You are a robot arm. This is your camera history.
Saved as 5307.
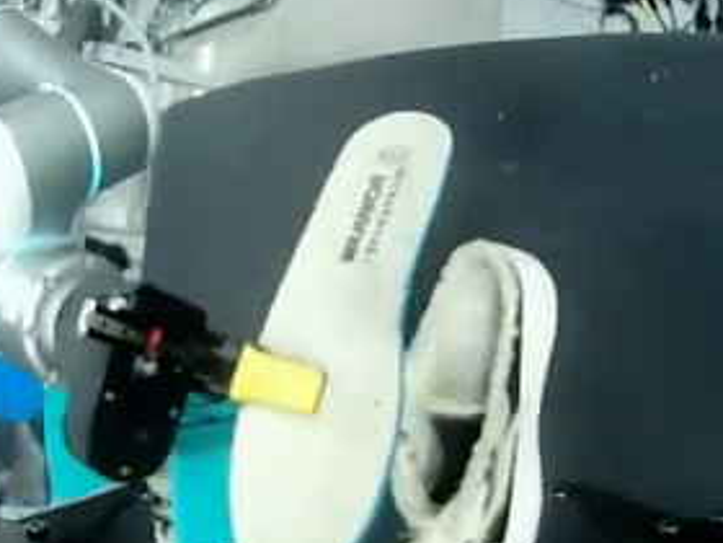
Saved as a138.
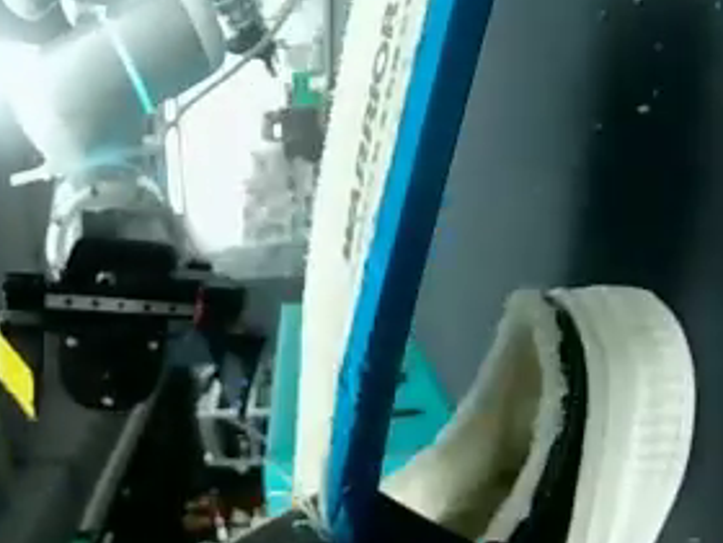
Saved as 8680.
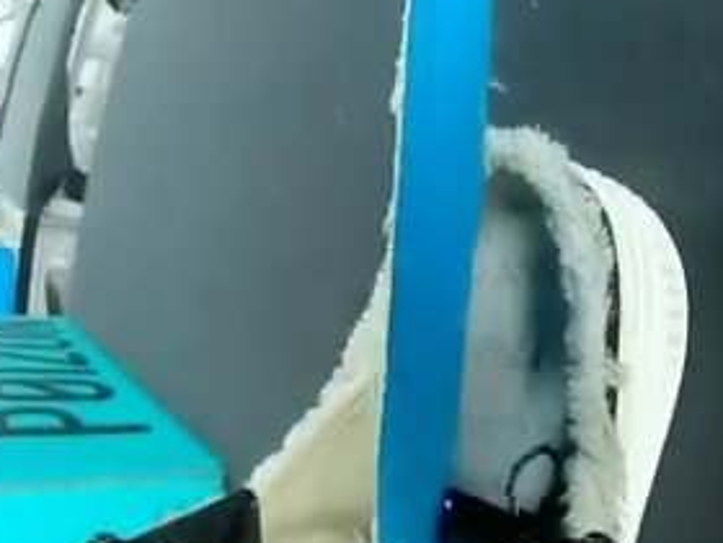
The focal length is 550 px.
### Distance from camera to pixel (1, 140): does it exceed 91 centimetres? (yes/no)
Yes

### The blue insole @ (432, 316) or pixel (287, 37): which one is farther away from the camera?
Pixel (287, 37)

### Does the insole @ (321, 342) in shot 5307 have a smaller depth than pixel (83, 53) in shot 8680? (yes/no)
Yes

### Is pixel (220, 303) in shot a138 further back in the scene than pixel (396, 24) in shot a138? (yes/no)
Yes

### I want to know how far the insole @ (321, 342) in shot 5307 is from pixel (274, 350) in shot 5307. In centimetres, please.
2.5 centimetres

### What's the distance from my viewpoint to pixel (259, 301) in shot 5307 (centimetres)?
58.1 centimetres

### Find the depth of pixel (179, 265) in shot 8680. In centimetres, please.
35.6 centimetres

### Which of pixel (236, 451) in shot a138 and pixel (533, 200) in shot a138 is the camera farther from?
Pixel (236, 451) in shot a138

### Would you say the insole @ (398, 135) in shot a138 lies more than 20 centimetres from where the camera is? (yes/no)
No

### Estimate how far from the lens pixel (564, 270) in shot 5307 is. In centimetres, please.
36.4 centimetres

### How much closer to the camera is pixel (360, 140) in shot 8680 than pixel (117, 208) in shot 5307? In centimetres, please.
219.7 centimetres

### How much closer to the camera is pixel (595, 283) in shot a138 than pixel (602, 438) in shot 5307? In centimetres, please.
12.1 centimetres

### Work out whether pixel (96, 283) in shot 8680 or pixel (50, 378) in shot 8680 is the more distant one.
Pixel (96, 283) in shot 8680

